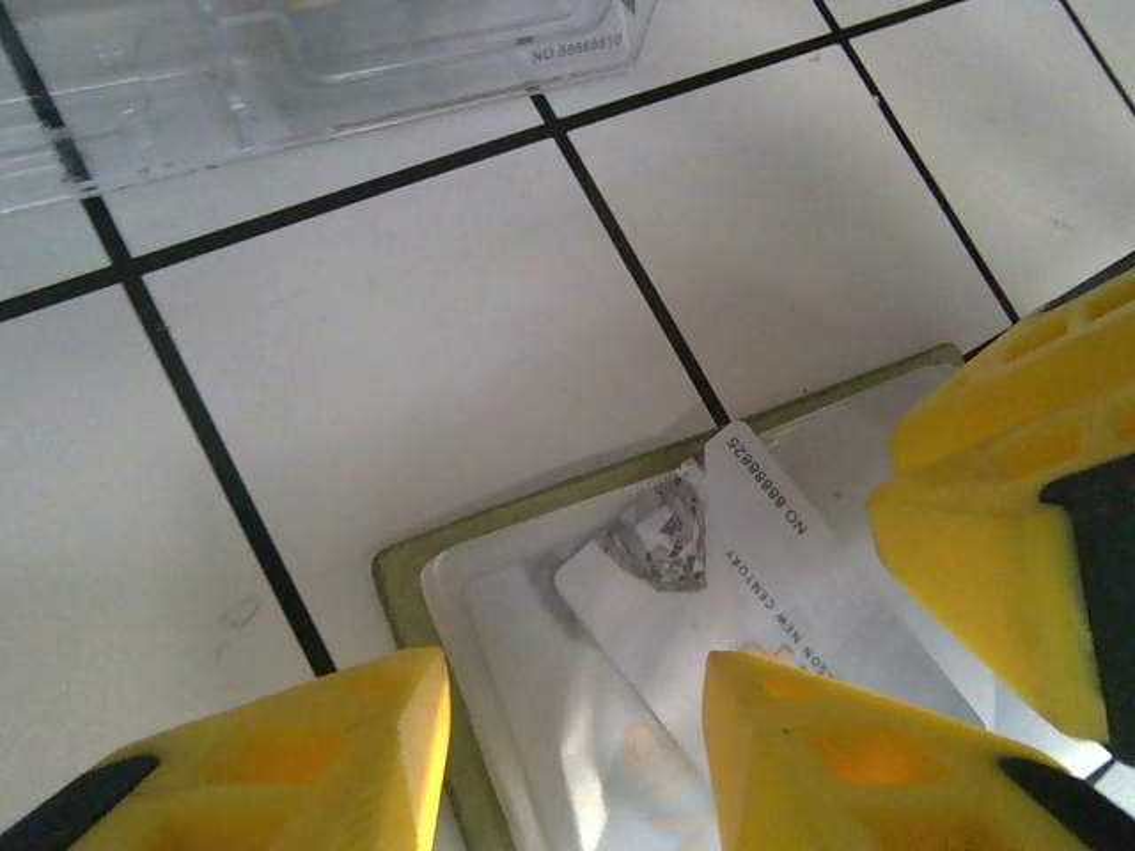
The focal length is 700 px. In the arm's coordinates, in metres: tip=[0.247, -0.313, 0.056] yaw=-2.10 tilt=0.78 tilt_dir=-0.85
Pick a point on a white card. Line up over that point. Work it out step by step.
White card: at (767, 571)
Spot straight below the gripper: (511, 668)
Gap right in the picture: about 0.054 m
Gap up in the picture: about 0.019 m
Picture right, in the arm's axes = (cos(yaw), sin(yaw)) = (cos(-2.10), sin(-2.10)) = (-0.505, -0.863)
Picture up, in the arm's axes = (-sin(yaw), cos(yaw)) = (0.863, -0.505)
Move = gap right * picture right + gap up * picture up = 0.054 * (-0.505, -0.863) + 0.019 * (0.863, -0.505) = (-0.011, -0.056) m
New position = tip + move = (0.247, -0.313) + (-0.011, -0.056) = (0.236, -0.369) m
Distance to move = sqrt((-0.011)^2 + (-0.056)^2) = 0.057 m
Already lined up (within 0.02 m)? 0.057 >= 0.02, so no
